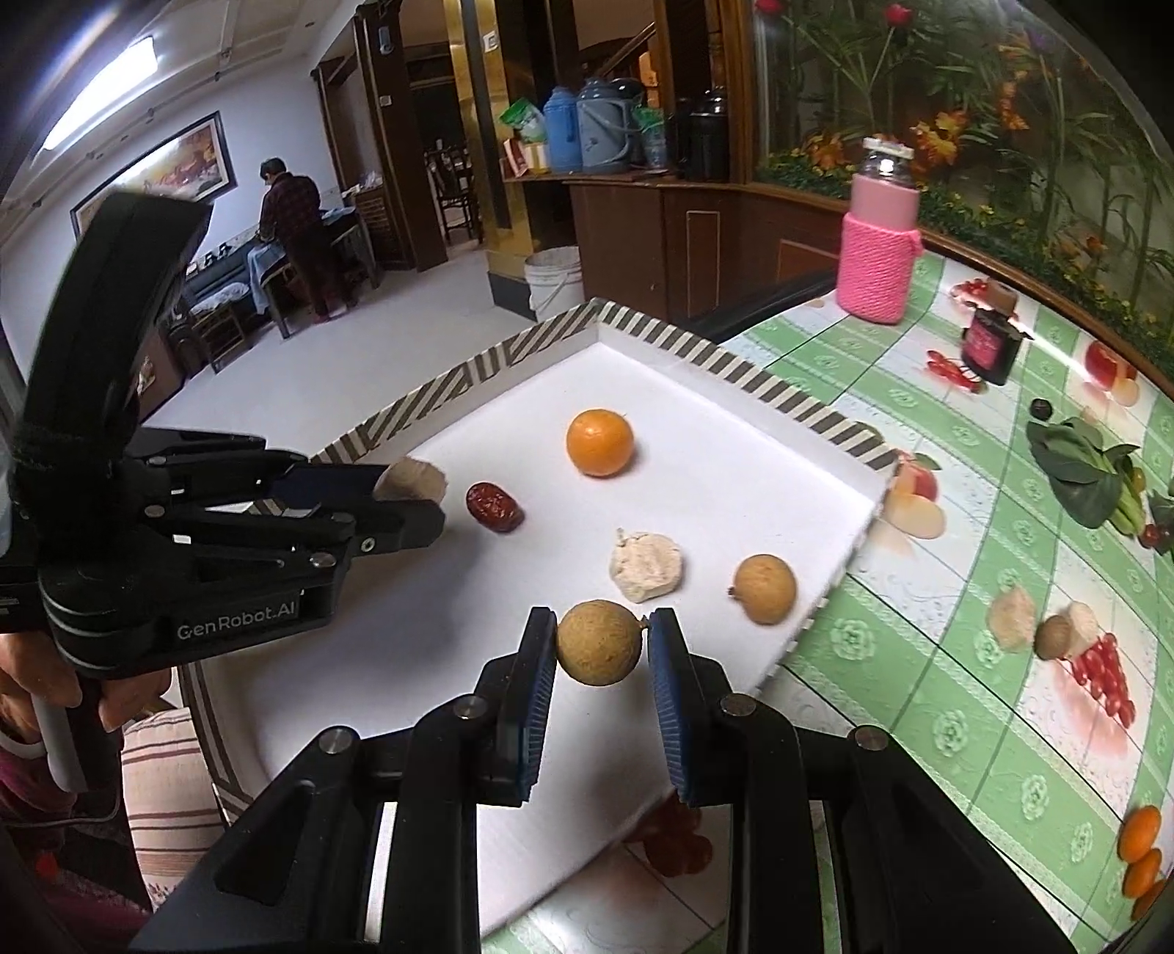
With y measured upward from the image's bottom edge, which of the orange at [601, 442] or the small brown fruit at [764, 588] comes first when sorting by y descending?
the orange

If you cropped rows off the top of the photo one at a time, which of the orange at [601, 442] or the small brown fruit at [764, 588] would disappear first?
the orange

